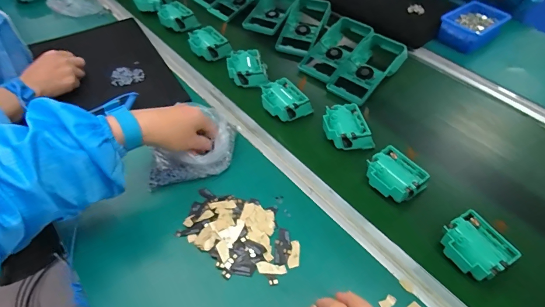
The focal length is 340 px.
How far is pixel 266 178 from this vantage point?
52.2cm

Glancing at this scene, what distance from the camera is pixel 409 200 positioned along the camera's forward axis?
0.508 m

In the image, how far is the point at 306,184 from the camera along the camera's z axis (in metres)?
0.524

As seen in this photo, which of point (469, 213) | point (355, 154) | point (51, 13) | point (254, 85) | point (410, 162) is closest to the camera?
point (469, 213)

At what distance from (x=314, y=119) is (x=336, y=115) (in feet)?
0.172

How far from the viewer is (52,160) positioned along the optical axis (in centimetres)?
36.7

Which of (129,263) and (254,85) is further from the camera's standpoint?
(254,85)

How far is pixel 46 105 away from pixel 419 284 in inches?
19.05

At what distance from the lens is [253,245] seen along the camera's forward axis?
44.7cm

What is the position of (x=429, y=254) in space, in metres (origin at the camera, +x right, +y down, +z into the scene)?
(0.210, 0.135, 0.460)

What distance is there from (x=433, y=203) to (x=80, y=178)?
1.537 ft

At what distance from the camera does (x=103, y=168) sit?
1.280 ft

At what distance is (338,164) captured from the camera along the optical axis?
0.559 m

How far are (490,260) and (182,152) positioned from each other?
0.414 metres

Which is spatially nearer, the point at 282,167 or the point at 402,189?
the point at 402,189

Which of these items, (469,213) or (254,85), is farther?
(254,85)

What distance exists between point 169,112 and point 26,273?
0.532 m

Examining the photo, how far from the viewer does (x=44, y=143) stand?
359mm

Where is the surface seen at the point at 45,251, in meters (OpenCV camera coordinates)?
(-0.455, 0.197, 0.688)

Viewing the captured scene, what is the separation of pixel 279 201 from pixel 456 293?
0.251 m

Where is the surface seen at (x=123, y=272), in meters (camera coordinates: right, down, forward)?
(-0.234, 0.187, 0.542)

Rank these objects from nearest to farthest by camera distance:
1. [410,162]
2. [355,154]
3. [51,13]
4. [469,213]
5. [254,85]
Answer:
[469,213] → [410,162] → [355,154] → [254,85] → [51,13]

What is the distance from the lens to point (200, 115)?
1.619 ft
